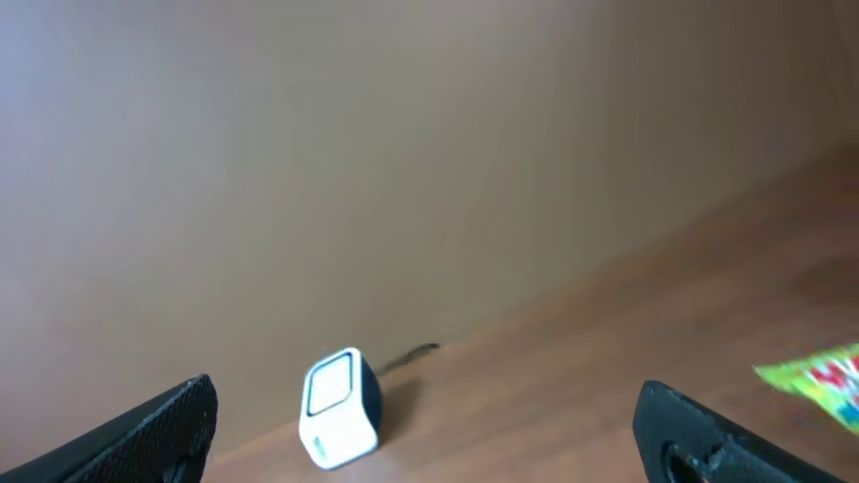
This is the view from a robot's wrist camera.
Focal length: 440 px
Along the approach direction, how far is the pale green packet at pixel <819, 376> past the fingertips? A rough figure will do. 5 inches.
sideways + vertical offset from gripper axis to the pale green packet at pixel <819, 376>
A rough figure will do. 10 inches right; 5 inches down.
